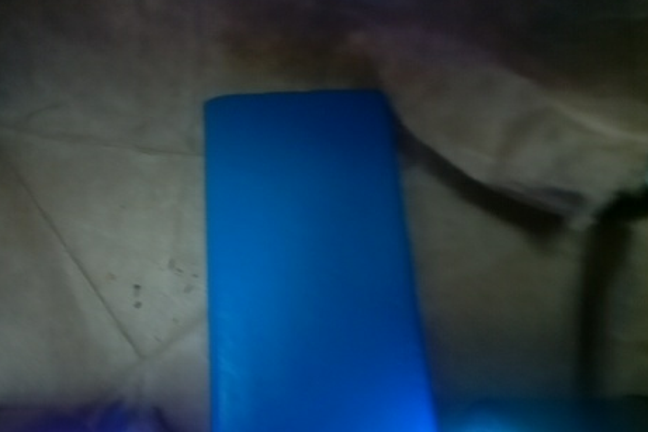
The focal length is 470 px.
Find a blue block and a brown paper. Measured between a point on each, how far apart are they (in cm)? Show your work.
Blue block: at (314, 303), depth ≈ 6.4 cm
Brown paper: at (3, 259), depth ≈ 7.9 cm
Difference across the image ≈ 5.2 cm
Depth difference = 7.9 − 6.4 = 1.5 cm
Straight-line distance = √(difference across the image² + depth difference²) = √(5.2² + 1.5²) = 5.4 cm
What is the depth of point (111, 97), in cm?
8.1
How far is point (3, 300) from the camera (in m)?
0.077
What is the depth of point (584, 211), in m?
0.065
